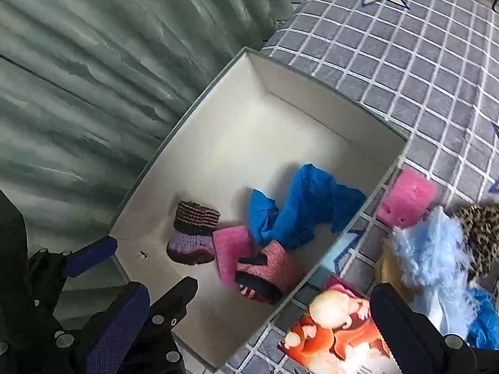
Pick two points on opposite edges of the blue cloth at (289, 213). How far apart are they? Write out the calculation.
Physical size ~ 11.3 cm
Edge pixels: (251, 232), (346, 186)
Apparent size = sqrt((346 - 251)**2 + (232 - 186)**2) = 106 px
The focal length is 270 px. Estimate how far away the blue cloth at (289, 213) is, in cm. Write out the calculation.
Depth = focal length * physical size / apparent size = 270 * 11.3 / 106 = 28.8 cm
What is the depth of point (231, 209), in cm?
33.8
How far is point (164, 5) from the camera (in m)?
0.529
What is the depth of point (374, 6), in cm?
31.4
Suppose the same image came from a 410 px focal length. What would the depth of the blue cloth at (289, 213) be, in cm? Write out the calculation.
Depth = focal length * physical size / apparent size = 410 * 11.3 / 106 = 43.7 cm
